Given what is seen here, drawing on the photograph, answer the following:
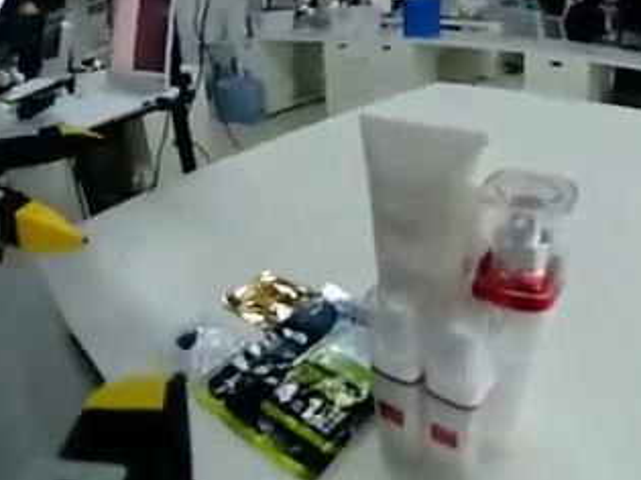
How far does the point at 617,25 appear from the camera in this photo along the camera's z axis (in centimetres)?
271.7

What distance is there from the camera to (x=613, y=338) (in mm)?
266

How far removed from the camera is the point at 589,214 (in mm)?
429

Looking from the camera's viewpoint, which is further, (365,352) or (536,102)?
(536,102)

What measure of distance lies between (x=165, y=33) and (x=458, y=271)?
62.7cm

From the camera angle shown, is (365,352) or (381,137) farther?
(365,352)

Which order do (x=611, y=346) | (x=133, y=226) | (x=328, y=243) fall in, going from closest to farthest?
(x=611, y=346) < (x=328, y=243) < (x=133, y=226)

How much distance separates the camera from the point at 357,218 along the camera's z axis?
1.628ft

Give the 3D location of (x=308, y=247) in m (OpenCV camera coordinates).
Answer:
(-0.013, 0.008, 0.452)

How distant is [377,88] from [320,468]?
113.12 inches

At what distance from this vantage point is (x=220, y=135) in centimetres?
332.5

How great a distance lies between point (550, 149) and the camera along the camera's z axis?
62.4cm

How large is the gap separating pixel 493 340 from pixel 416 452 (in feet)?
0.30

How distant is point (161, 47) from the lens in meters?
0.62

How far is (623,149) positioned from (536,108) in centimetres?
31.8

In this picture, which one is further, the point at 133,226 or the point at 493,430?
the point at 133,226

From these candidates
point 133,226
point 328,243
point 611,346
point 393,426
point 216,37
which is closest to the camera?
point 393,426

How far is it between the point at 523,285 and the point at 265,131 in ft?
11.02

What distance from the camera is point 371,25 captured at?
9.754 ft

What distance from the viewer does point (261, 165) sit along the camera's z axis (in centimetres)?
67.6

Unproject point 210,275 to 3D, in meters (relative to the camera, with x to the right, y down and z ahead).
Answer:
(-0.112, 0.037, 0.422)

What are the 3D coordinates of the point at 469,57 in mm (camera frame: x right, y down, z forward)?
(1173, -1493, 3109)

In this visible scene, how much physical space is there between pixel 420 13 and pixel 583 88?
1310 millimetres
